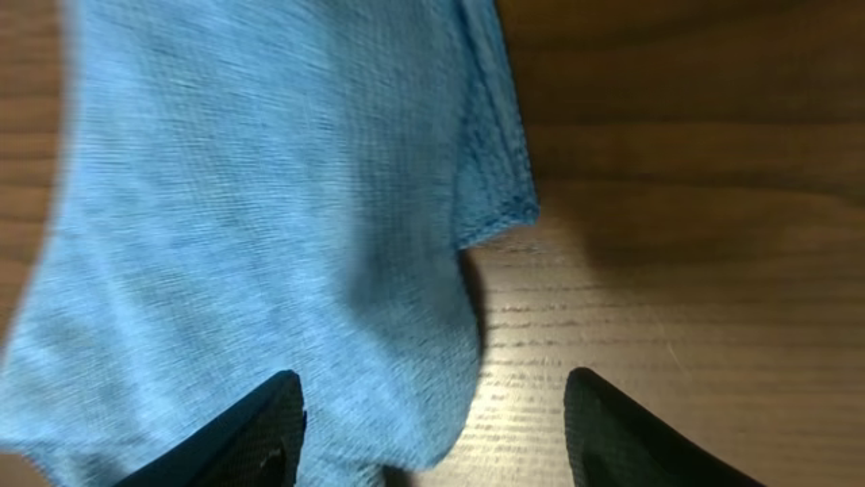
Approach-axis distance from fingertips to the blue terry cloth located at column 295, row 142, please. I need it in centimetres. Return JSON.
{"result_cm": 4}
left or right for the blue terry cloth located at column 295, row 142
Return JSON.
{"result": "left"}
